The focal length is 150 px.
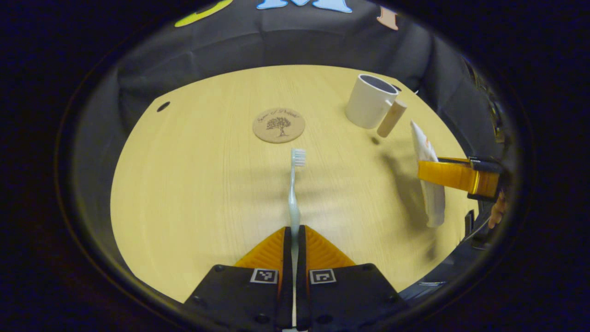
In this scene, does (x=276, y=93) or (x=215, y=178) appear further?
(x=276, y=93)

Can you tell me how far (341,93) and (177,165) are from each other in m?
0.450

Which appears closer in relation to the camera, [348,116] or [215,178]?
[215,178]

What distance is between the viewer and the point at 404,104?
6.48 inches

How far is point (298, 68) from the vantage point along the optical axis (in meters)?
0.447

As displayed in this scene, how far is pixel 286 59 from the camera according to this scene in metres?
0.509

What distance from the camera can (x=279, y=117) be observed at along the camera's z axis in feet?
0.924

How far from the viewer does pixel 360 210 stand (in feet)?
0.643

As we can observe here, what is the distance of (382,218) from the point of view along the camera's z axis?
0.188 m

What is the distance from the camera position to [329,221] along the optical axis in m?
0.187

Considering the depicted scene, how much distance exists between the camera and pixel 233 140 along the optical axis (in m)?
0.250

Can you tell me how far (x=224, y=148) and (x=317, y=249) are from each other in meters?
0.233

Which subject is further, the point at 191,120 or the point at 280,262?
the point at 191,120

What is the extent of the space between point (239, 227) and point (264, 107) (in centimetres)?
28.0

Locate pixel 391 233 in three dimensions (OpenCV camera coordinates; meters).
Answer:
(0.154, 0.120, 0.175)

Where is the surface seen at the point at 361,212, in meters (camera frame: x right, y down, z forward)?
(0.099, 0.077, 0.194)

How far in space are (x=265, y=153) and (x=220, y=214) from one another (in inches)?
5.26
